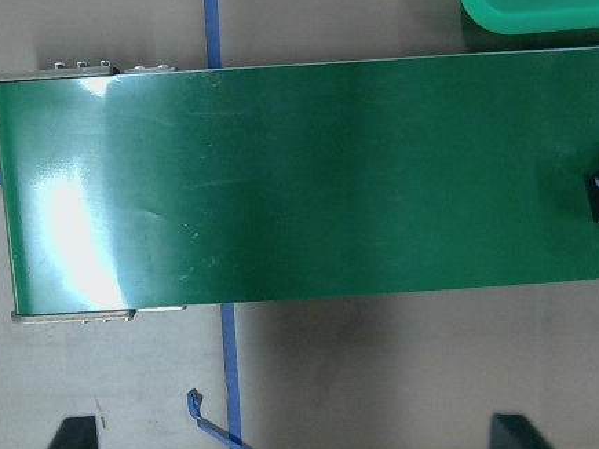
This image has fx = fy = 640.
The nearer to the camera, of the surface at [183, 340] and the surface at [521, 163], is the surface at [521, 163].
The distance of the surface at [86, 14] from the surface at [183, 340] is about 25 cm.
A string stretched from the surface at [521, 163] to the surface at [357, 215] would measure 11 cm.
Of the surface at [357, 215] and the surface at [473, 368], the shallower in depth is the surface at [357, 215].
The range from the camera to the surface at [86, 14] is 44 cm.
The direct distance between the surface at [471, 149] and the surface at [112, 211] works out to 23 cm.
